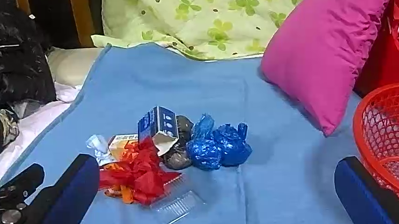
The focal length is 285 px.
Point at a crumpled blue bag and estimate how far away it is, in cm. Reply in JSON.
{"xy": [217, 147], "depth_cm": 45.8}
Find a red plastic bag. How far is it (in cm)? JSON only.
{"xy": [141, 174], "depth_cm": 38.5}
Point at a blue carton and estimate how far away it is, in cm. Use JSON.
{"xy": [158, 124], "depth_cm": 49.2}
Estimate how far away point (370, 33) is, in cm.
49.8
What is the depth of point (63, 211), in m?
0.080
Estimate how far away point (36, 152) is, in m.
0.569
